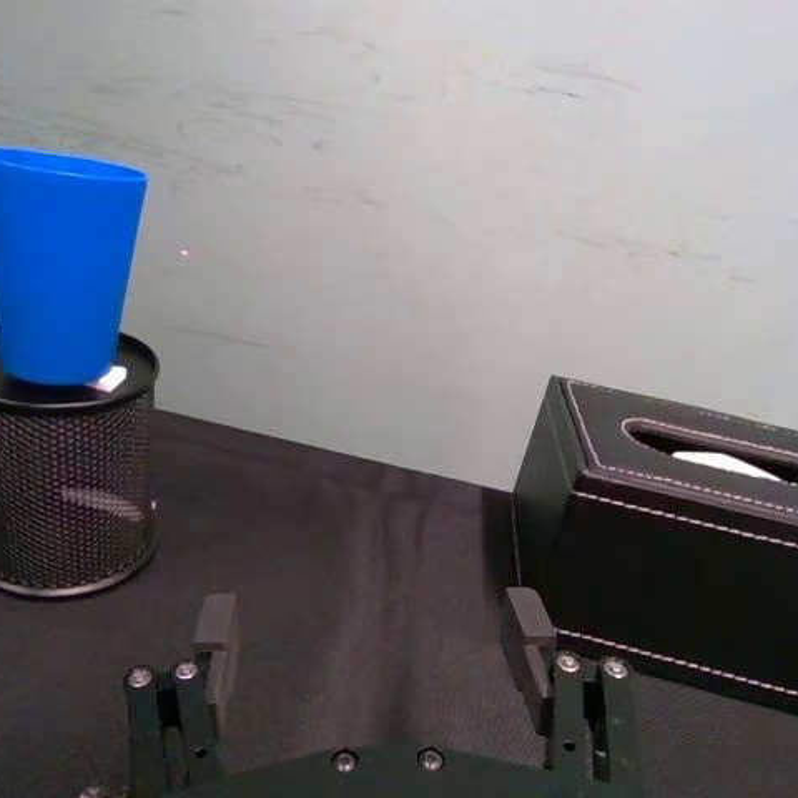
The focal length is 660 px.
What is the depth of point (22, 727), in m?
0.227
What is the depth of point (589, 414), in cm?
34.5
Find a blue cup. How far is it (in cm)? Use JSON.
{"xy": [59, 215], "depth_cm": 21.5}
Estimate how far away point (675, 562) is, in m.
0.287
